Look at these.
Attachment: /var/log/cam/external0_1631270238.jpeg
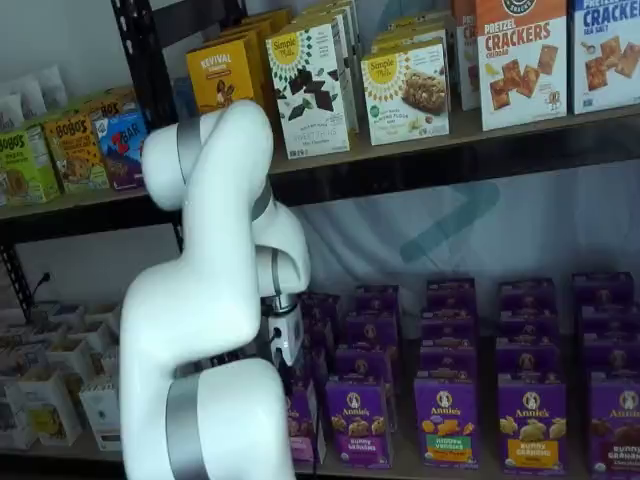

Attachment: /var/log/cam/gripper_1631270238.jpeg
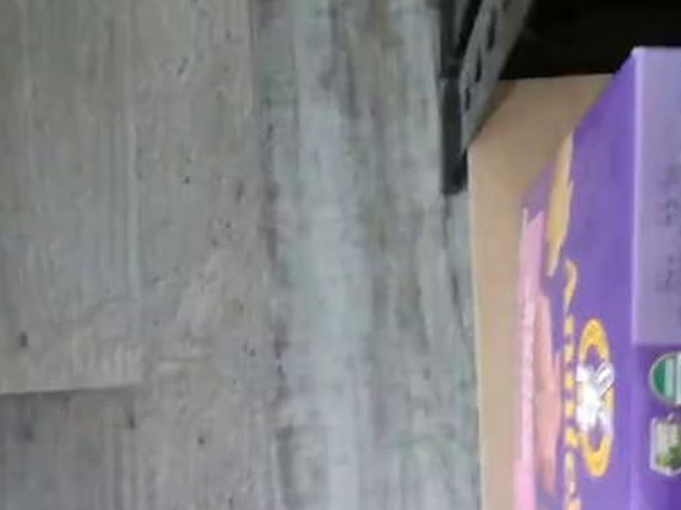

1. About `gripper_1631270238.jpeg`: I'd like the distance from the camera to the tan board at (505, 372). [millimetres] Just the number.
387
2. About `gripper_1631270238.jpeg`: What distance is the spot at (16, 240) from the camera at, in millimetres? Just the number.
472
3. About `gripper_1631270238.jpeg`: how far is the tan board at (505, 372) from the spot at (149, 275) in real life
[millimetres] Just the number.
175
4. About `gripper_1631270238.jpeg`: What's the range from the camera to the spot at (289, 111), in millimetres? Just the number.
478
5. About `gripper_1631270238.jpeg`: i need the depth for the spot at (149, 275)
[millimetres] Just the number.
469
